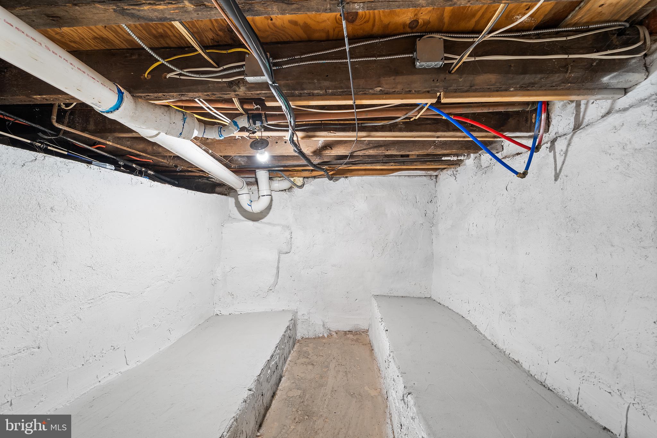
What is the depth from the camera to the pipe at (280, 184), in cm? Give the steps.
Opposite edges: (270, 185), (292, 184)
Physical span across the view: about 23.7 cm
Span in pixels = sqrt((292 - 270)^2 + (185 - 184)^2) = 22 px
Focal length: about 260 px
Distance = focal length * physical span / span in pixels = 260 * 23.7 / 22 = 280.1 cm
